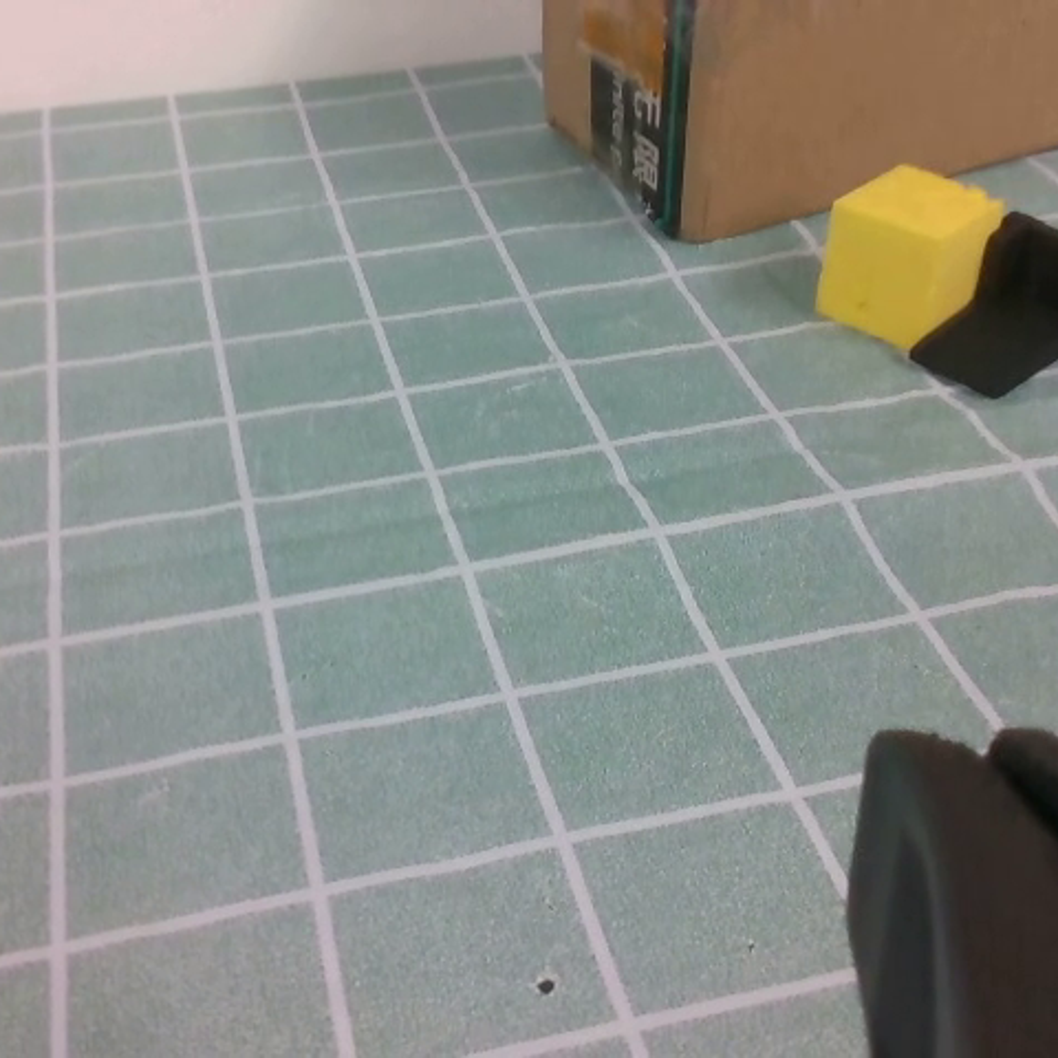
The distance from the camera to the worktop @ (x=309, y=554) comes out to 13.4 in.
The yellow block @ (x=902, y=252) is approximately 1.7 in in width.
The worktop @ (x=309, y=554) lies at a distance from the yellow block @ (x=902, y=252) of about 7.5 in.
